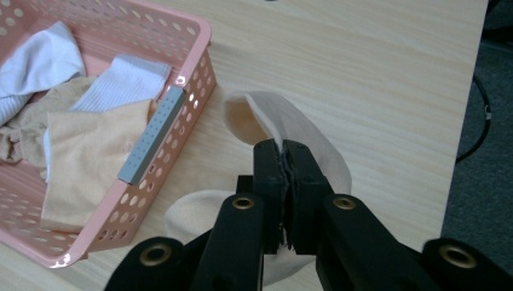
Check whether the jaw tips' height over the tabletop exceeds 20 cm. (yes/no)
no
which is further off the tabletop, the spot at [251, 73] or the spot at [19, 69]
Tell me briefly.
Of the spot at [251, 73] and the spot at [19, 69], the spot at [19, 69] is higher.
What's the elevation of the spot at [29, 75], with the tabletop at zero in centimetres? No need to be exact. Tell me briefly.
Measured up from the tabletop, the spot at [29, 75] is at 2 cm.
